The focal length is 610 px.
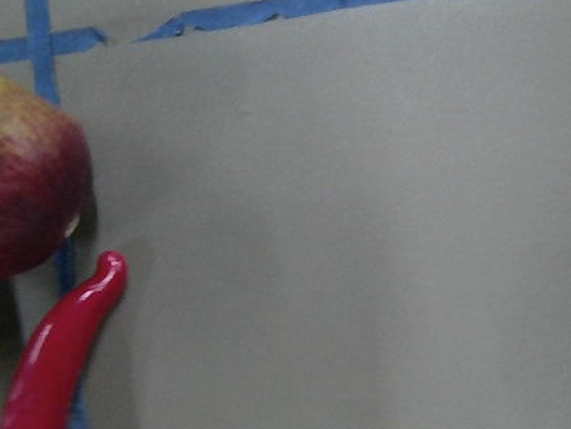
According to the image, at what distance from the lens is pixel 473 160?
0.252 meters

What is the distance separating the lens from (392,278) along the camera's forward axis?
24.8 cm

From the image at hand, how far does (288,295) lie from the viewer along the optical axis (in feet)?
0.821

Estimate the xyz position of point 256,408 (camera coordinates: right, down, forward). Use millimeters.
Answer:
(-11, 78, 245)

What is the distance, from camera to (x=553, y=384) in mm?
238

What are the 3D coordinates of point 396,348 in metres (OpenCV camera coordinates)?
(0.045, 0.054, 0.244)

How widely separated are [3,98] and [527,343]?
21.0 centimetres

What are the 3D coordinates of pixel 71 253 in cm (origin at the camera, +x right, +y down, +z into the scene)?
(-8.7, 1.6, 26.0)

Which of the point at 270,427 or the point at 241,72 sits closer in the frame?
the point at 270,427

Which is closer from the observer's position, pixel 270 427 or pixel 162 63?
pixel 270 427

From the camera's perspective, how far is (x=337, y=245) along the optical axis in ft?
0.825

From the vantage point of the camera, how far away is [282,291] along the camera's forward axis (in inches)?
9.87

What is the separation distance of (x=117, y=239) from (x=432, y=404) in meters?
0.145

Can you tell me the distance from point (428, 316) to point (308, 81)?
0.110 metres

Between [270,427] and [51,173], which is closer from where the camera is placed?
[51,173]

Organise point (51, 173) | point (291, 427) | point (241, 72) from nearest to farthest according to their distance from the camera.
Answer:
point (51, 173)
point (291, 427)
point (241, 72)

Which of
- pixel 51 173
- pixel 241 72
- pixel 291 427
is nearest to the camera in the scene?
pixel 51 173

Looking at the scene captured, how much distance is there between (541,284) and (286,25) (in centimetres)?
15.2

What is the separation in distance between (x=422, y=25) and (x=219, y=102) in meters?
0.092

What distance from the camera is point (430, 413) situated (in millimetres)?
239

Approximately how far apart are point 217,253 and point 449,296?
9.7 centimetres

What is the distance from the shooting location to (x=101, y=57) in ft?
0.888

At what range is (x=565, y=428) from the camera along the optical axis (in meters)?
0.235
